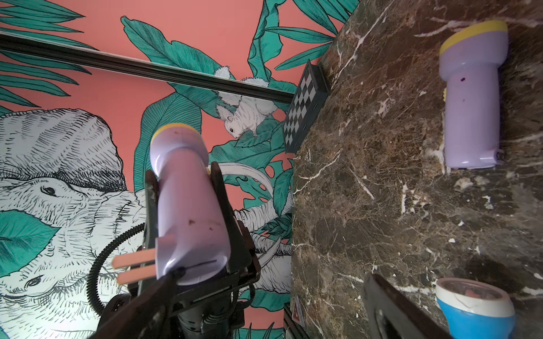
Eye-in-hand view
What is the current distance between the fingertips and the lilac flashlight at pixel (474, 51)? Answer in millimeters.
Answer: 255
